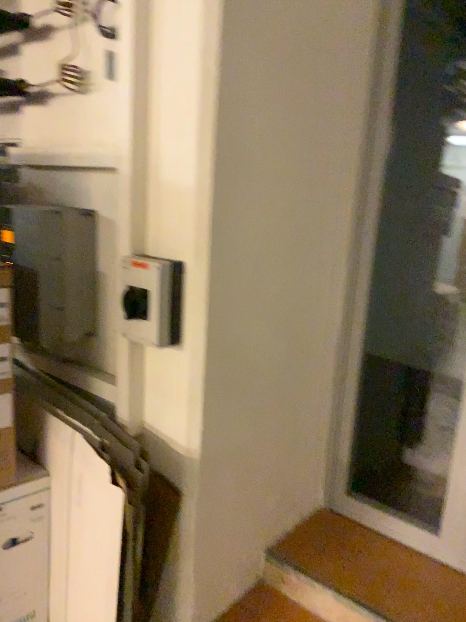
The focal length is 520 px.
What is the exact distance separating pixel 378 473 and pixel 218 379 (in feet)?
4.44

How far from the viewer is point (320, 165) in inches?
65.6

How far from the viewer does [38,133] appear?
1.90 m

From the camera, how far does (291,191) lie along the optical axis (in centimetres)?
158

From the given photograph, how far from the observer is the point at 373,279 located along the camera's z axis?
292 centimetres

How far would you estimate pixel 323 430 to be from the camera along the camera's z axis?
6.76 ft

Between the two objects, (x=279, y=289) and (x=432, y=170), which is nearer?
(x=279, y=289)

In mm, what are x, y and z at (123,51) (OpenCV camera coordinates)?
(-319, -745, 1523)

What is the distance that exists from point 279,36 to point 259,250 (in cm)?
58

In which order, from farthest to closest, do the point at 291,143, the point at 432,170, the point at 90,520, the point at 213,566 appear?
1. the point at 432,170
2. the point at 213,566
3. the point at 291,143
4. the point at 90,520

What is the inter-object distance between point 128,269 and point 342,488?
4.32ft

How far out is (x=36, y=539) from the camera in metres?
1.53

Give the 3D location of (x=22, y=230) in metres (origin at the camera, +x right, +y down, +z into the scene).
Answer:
(-0.66, -0.23, 1.62)

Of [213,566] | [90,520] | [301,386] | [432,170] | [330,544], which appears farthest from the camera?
[432,170]

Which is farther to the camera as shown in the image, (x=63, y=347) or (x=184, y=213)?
(x=63, y=347)

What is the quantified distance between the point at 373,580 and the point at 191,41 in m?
1.85

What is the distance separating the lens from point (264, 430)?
5.67 feet

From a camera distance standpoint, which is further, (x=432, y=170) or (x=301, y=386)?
(x=432, y=170)

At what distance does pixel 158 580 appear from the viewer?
5.29 ft

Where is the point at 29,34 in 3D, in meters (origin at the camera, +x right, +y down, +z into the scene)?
(-0.68, -0.91, 1.74)

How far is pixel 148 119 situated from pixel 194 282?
46 cm

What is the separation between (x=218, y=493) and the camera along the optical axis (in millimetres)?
1599

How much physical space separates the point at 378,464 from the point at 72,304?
5.41ft
